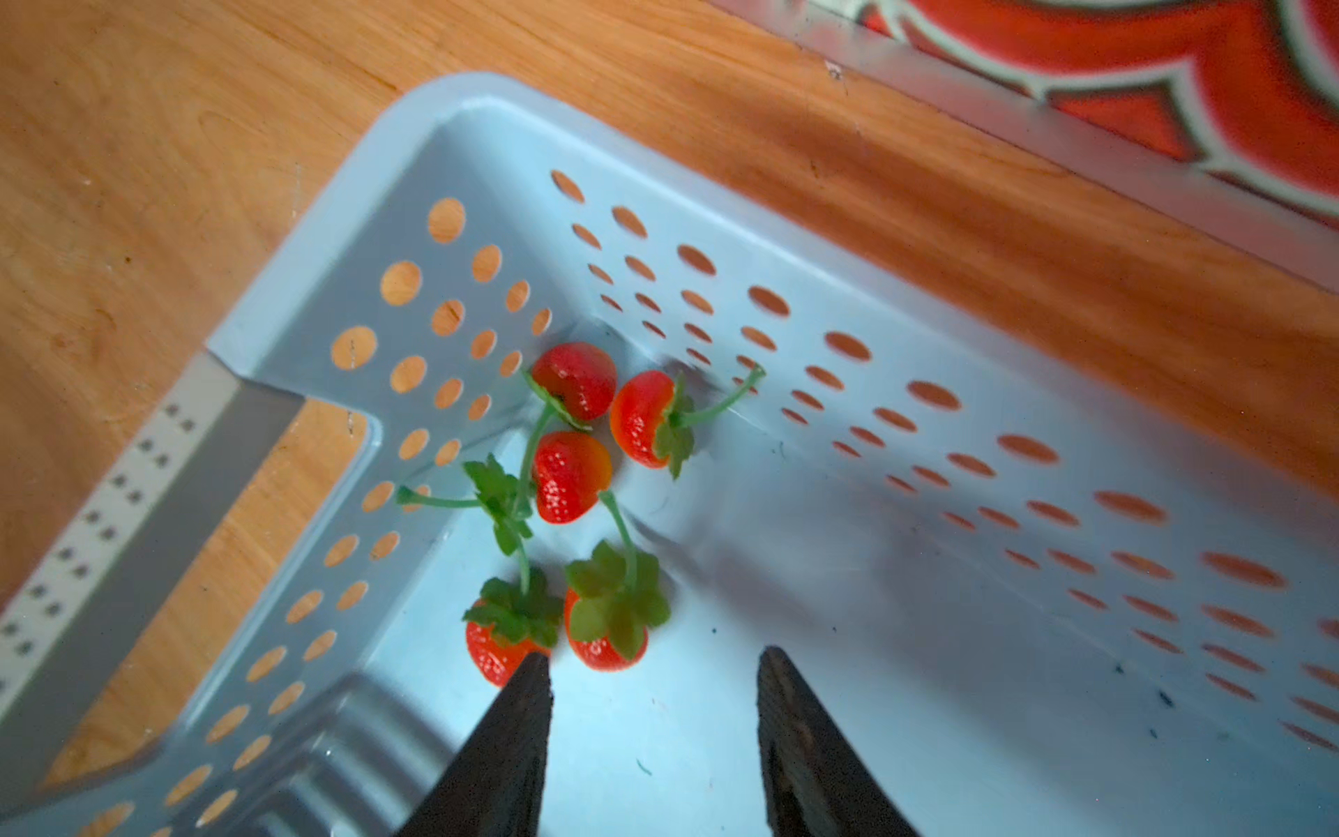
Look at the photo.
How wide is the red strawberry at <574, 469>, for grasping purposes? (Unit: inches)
0.9 inches
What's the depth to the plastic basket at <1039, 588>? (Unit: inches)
4.7 inches
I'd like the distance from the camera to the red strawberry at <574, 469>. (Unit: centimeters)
13.4 centimeters
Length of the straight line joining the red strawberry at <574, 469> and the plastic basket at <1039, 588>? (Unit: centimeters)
12.4 centimeters
